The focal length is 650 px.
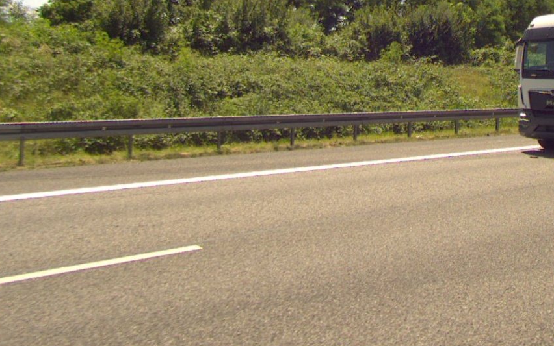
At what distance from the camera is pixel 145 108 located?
1673 centimetres

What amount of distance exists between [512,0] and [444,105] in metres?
41.1

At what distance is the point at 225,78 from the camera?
19.0 meters

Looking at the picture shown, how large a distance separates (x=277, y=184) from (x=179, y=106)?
8.03 metres

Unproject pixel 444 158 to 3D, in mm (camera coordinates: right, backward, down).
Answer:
(3295, -12483, -260)

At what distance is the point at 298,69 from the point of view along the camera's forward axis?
2121cm

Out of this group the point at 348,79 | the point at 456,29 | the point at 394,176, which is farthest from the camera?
the point at 456,29

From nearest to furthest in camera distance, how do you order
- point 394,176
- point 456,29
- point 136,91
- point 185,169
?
point 394,176
point 185,169
point 136,91
point 456,29

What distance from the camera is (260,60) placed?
70.0 feet

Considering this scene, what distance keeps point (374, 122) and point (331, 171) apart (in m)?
8.76

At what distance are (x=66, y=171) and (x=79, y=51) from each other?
7.65 meters

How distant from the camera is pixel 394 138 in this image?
16659 mm

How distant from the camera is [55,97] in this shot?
16.4 m

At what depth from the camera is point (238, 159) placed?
41.3 ft

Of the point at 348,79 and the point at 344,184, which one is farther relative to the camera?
the point at 348,79

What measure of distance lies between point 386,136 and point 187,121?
562 cm

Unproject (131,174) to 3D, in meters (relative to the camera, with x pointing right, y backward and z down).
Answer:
(-2.23, -10.60, 0.00)

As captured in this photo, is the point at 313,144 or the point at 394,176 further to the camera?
the point at 313,144

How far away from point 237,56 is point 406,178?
14.1m

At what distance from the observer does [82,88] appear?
55.3 ft

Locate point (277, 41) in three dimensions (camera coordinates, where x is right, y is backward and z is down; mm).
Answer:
(8, -25817, -5070)

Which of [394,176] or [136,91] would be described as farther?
[136,91]

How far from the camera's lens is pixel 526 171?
10509mm
